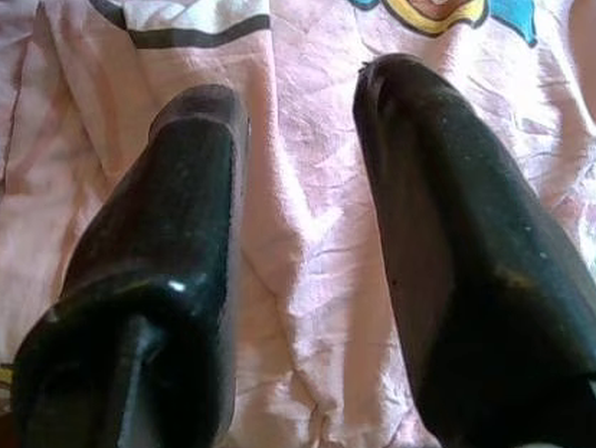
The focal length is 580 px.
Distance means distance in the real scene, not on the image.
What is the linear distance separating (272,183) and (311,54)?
0.078m

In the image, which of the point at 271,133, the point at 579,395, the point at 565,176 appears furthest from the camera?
the point at 565,176

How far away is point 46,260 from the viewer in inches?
12.21

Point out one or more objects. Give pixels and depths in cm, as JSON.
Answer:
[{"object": "pink blanket", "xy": [313, 52], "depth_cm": 30.2}]

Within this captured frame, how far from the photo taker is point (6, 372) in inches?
12.16

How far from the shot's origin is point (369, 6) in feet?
1.086

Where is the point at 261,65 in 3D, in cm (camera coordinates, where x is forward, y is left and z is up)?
(28.3, 1.9, 8.0)

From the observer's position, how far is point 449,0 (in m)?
0.339

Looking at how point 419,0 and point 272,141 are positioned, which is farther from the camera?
point 419,0

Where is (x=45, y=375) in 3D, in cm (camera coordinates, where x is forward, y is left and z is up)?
(7.2, 3.2, -1.9)

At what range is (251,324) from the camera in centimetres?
29.6

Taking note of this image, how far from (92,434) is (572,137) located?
13.19 inches

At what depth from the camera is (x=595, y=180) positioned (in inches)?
13.30

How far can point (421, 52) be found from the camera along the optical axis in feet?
1.064

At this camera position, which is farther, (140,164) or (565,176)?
(565,176)

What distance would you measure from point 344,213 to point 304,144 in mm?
42

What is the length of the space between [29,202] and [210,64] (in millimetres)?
132

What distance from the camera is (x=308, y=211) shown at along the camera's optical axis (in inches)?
11.20
